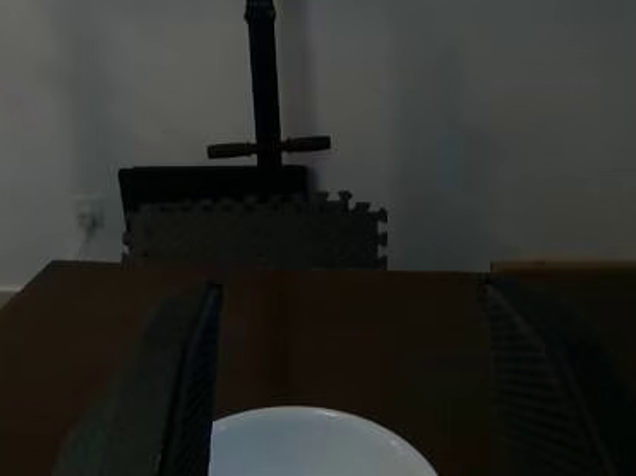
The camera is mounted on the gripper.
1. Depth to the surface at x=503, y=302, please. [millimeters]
101
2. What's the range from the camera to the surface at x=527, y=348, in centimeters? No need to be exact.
9
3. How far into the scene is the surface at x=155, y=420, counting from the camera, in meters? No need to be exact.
0.07
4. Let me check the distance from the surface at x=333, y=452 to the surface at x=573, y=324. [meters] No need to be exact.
0.28
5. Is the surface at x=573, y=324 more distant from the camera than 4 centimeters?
Yes.
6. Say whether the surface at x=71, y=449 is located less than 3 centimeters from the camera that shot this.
No.
